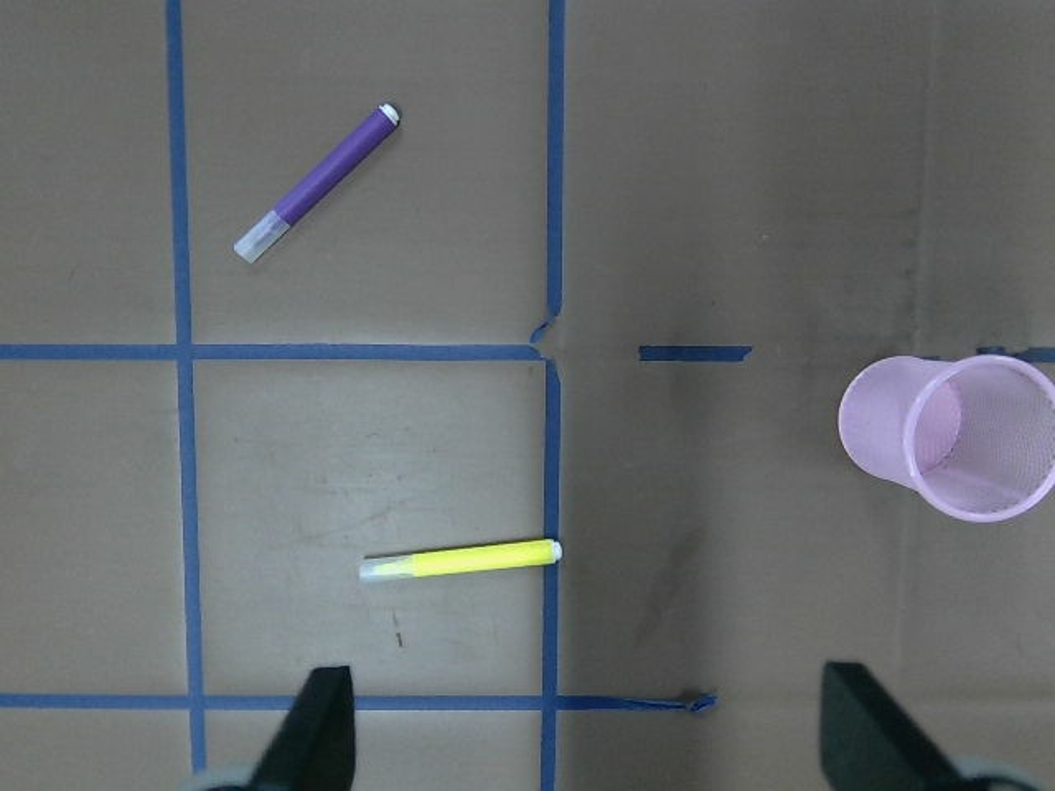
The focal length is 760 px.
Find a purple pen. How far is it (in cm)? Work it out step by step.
Position in the image: (315, 185)
Edge pixels: (240, 258), (397, 108)
Size in pixels = √((397 − 240)² + (258 − 108)²) = 217 px
Actual size ≈ 13.8 cm
Distance = focal length × actual size / size in pixels = 760 × 13.8 / 217 = 48.3 cm
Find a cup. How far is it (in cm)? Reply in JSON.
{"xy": [947, 435], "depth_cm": 50.1}
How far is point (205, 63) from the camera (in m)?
0.479
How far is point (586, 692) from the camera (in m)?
0.520
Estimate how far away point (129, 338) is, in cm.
49.4
